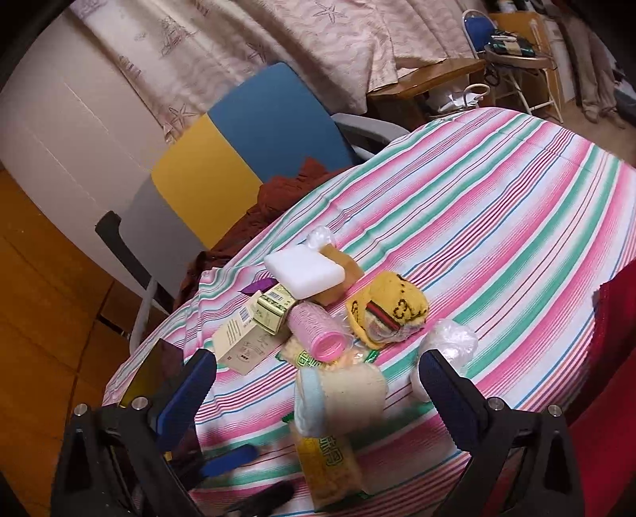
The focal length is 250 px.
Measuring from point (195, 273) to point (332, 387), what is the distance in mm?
744

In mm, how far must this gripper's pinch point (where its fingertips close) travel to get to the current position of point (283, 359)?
174

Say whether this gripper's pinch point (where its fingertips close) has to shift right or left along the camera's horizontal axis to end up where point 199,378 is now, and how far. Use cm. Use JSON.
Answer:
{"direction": "left", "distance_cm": 4.9}

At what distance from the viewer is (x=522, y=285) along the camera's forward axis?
0.168m

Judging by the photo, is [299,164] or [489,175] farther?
[299,164]

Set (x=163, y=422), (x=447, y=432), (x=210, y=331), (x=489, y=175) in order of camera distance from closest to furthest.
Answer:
(x=163, y=422)
(x=447, y=432)
(x=489, y=175)
(x=210, y=331)

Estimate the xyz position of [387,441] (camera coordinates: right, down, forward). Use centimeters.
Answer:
(5.9, 13.6, 16.5)

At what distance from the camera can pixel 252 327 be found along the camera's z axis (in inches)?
10.82

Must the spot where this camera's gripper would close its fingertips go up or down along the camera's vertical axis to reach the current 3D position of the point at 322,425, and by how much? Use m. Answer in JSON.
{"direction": "down", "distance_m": 0.068}

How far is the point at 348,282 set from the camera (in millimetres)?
292

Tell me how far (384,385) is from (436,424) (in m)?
0.058

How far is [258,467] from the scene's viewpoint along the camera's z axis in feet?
0.669

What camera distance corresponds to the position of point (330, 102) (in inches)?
32.27

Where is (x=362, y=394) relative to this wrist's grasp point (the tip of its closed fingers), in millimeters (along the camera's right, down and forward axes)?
(32, 48, 34)

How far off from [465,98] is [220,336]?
3.461 feet

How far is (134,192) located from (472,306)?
4.919ft

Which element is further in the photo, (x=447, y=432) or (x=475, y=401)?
(x=447, y=432)

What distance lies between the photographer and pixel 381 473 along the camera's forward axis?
5.85 inches

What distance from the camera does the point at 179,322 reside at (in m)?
0.523

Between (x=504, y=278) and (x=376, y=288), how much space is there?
131 mm

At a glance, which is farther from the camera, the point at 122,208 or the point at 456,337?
the point at 122,208

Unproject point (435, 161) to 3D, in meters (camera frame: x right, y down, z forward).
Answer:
(0.196, -0.194, 0.337)

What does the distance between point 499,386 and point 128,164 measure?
1537 mm

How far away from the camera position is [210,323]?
401 mm

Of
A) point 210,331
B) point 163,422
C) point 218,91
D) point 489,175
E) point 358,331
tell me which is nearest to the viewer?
point 163,422

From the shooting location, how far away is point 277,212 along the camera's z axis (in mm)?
512

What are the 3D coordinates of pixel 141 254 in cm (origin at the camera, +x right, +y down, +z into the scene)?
(-89.5, -12.2, 100.9)
